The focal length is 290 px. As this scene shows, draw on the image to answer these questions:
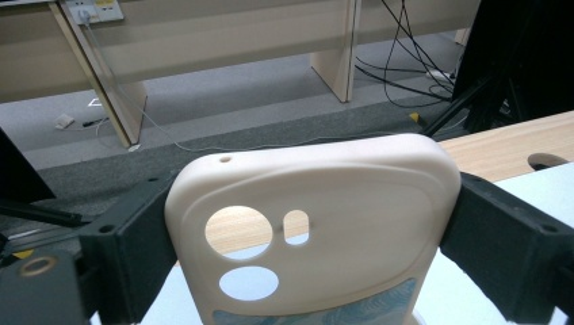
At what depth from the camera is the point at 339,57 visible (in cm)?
160.8

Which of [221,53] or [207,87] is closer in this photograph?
[221,53]

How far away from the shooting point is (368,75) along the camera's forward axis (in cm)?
195.6

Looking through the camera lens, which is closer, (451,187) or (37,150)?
(451,187)

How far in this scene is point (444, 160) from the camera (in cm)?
7.8

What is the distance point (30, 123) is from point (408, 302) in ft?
7.612

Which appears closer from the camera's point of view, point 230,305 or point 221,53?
point 230,305

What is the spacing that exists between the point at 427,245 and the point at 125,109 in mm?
1694

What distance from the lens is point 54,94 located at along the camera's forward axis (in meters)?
1.298

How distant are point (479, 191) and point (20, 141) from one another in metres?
2.195

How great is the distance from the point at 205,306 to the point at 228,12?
1.418 meters

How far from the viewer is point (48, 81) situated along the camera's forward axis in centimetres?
125.6

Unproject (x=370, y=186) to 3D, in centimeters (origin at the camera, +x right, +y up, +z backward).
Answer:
(2.2, -0.6, -7.7)

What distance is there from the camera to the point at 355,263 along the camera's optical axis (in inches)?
3.51

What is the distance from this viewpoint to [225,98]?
1.879 m

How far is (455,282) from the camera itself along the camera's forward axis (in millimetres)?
240

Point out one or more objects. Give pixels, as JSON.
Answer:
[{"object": "cream phone case", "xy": [312, 230]}]

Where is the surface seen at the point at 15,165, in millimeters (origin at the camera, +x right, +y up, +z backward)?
(-865, -9, -931)
